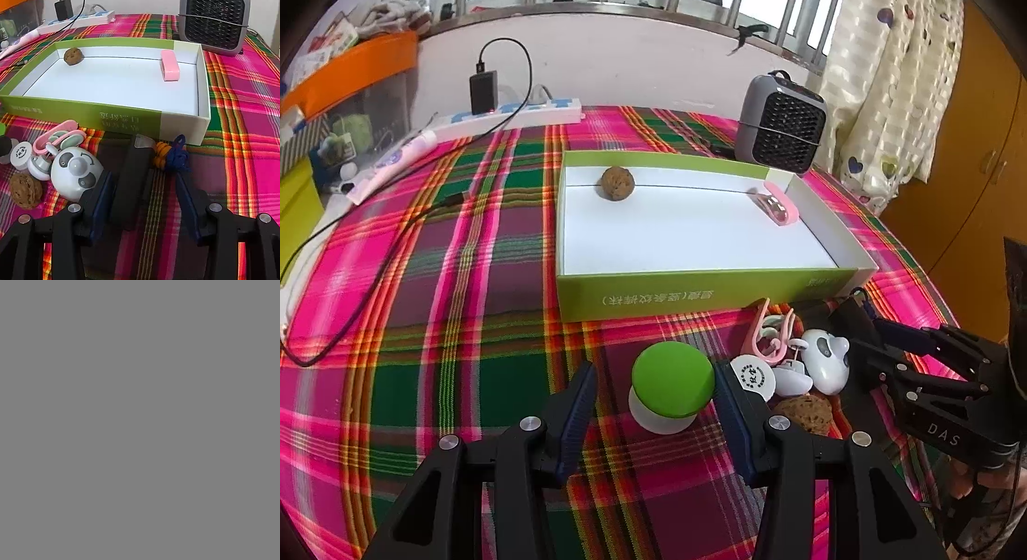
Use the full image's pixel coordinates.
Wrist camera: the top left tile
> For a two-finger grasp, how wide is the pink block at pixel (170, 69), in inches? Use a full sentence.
A grasp on the pink block at pixel (170, 69) requires a jaw opening of about 0.8 inches.
